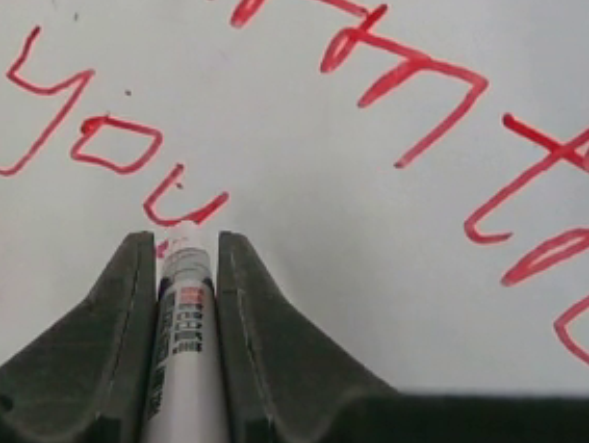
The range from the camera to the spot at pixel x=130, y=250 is 14 cm.
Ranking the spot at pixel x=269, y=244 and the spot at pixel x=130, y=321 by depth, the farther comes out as the spot at pixel x=269, y=244.
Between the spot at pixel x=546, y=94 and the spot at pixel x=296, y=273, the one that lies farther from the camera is the spot at pixel x=296, y=273.
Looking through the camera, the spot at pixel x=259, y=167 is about 21 cm away.
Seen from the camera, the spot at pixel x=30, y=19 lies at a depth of 23 cm.
